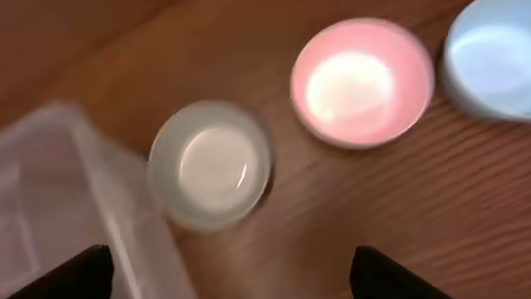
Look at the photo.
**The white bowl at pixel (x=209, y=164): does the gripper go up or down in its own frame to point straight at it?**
Down

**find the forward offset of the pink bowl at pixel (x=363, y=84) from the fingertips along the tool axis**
0.247 metres

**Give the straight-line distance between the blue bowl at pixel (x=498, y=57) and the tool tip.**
0.359 metres

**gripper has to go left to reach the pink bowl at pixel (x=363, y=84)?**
Nope

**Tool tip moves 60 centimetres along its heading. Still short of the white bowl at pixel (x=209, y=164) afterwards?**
Nope

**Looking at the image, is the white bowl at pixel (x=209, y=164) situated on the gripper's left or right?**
Left

